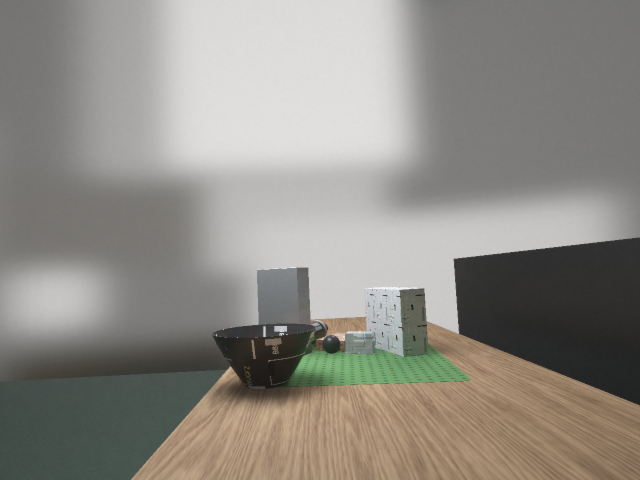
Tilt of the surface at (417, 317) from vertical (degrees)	0
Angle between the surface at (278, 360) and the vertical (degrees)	31
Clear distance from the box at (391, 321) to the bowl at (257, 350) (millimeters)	230
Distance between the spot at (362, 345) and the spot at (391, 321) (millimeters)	86
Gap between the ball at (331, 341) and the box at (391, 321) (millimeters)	96
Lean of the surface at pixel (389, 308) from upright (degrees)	0
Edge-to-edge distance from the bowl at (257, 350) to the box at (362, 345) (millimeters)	199
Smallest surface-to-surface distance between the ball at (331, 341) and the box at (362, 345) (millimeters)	13
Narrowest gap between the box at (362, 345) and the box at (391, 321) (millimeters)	24
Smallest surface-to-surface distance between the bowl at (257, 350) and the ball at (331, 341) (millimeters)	180
